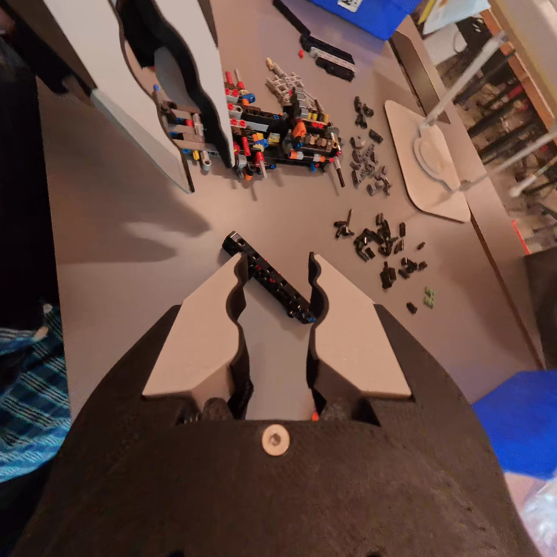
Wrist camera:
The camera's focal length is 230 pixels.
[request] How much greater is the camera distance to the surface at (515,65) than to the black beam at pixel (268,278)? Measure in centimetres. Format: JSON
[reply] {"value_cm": 99.1}
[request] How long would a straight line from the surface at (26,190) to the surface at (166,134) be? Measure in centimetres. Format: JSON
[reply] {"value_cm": 12.0}
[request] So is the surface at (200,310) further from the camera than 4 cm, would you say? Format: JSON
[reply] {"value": true}
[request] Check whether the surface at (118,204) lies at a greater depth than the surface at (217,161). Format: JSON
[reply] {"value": false}
